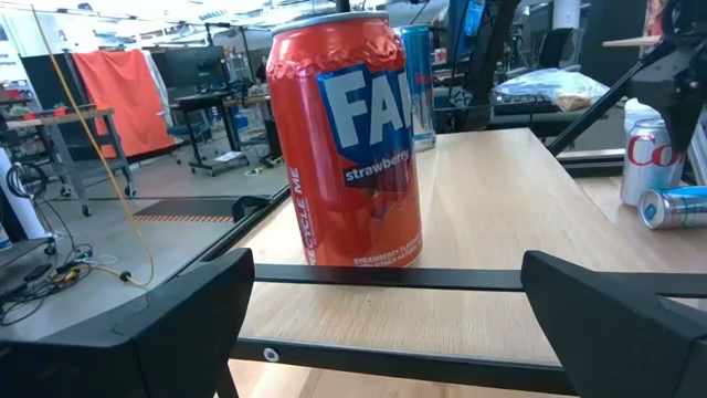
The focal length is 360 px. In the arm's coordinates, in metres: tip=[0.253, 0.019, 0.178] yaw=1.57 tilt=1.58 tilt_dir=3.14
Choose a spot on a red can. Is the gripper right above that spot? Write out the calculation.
Red can: at (348, 139)
Spot straight below the gripper: (399, 366)
Gap right in the image ≈ -0.011 m
Gap up in the image ≈ 0.079 m
Image right, in the arm's axes = (cos(yaw), sin(yaw)) = (cos(1.57), sin(1.57)) = (0.001, 1.000)
Image up, in the arm's axes = (-sin(yaw), cos(yaw)) = (-1.000, 0.001)
Move = gap right × image right + gap up × image up = -0.011 × (0.001, 1.000) + 0.079 × (-1.000, 0.001) = (-0.079, -0.011) m
Target = tip + move = (0.253, 0.019) + (-0.079, -0.011) = (0.174, 0.008) m
Length of the move = √((-0.079)² + (-0.011)²) = 0.080 m
Lined up (within 0.02 m)? 0.080 ≥ 0.02, so no
